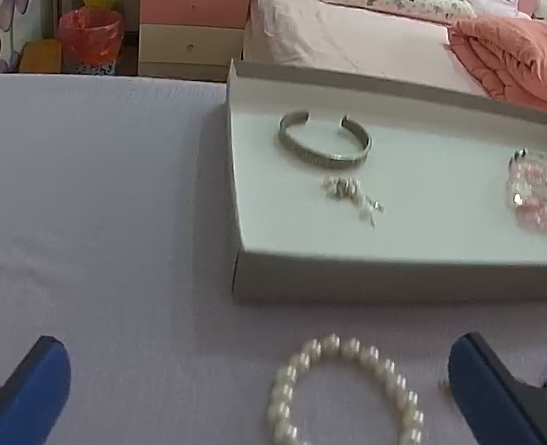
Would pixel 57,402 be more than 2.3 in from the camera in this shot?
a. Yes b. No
a
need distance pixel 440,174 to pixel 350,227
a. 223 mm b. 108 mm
b
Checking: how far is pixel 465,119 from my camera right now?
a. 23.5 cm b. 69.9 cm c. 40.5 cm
c
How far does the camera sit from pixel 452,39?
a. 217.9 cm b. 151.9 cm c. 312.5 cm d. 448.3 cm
b
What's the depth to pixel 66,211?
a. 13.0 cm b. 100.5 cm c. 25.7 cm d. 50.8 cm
c
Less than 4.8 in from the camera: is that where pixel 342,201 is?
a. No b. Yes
a
